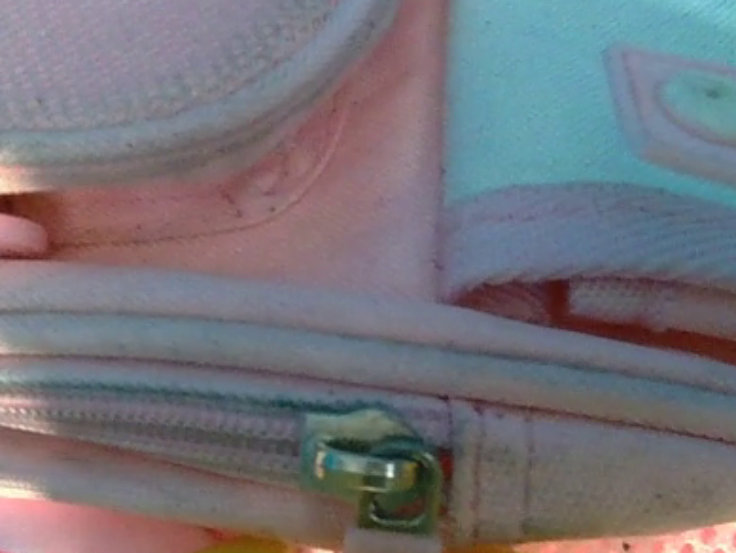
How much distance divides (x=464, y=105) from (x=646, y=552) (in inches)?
2.53

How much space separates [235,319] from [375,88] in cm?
4.5

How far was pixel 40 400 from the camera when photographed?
0.263 ft

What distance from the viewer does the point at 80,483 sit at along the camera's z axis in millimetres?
82

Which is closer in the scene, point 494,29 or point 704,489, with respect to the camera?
point 704,489

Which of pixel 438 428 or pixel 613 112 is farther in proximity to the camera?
pixel 613 112

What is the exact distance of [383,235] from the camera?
9.4 centimetres

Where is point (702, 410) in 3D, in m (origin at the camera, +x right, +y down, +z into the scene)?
(0.034, 0.014, 0.075)

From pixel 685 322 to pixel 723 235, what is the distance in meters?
0.011

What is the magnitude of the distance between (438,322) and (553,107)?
0.124ft

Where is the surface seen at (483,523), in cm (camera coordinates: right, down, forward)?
(1.2, 2.6, 7.7)

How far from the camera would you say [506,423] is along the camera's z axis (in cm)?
7.5

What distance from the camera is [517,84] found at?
3.97 inches

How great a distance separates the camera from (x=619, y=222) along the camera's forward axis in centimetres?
8.4

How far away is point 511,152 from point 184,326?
0.046m

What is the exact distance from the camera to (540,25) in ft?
0.357

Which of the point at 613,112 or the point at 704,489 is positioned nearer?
the point at 704,489

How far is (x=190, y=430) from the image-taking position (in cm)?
7.8

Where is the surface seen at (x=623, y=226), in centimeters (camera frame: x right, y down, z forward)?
(2.9, -0.6, 8.4)

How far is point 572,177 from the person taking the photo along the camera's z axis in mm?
89

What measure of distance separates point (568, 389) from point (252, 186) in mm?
48
